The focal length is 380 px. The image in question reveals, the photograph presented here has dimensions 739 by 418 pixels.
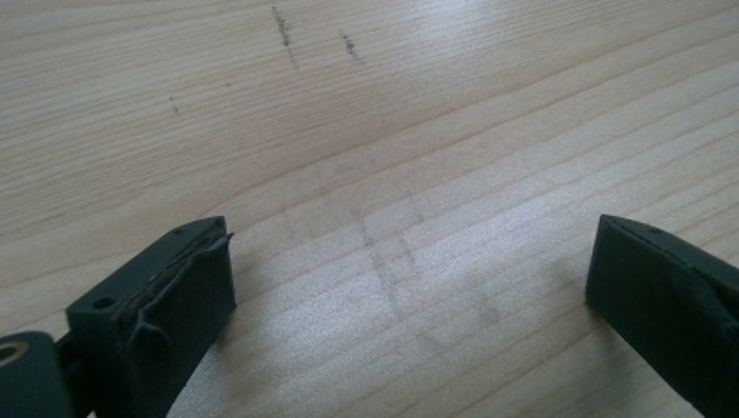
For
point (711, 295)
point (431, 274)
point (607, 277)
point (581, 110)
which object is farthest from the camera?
point (581, 110)

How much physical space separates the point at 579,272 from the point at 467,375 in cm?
4.1

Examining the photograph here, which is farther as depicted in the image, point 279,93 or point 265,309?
point 279,93

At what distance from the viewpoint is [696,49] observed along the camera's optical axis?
0.136m

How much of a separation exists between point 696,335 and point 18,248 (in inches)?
6.25

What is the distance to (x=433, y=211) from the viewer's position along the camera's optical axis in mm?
109

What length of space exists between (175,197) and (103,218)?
0.068ft

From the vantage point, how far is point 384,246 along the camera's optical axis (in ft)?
0.342

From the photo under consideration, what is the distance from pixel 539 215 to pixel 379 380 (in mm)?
64

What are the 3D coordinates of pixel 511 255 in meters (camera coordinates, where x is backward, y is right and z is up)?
(-0.103, 0.039, -0.013)

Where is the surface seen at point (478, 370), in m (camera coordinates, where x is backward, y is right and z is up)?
(-0.091, 0.026, -0.039)

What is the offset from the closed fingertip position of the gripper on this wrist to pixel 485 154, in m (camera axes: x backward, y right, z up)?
(-0.004, 0.026, 0.025)

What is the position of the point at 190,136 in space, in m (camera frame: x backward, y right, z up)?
(-0.121, -0.057, 0.023)

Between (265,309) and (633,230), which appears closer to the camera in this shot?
(633,230)

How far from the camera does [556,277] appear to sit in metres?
0.100

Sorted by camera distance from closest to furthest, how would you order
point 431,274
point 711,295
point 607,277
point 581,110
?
point 711,295
point 607,277
point 431,274
point 581,110

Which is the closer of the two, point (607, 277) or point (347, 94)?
point (607, 277)

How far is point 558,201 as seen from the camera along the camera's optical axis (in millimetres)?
110

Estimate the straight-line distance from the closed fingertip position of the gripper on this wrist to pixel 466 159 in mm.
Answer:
31

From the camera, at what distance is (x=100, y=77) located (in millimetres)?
133

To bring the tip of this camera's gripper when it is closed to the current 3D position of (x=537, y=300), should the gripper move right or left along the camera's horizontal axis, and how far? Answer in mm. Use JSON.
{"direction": "right", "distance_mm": 34}

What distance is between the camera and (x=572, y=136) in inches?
4.73

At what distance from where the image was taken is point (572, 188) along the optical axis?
0.112m

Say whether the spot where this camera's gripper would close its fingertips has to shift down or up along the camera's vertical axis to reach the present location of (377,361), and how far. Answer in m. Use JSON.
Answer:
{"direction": "down", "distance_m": 0.030}

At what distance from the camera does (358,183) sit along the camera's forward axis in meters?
0.113

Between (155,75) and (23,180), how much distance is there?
0.052 metres
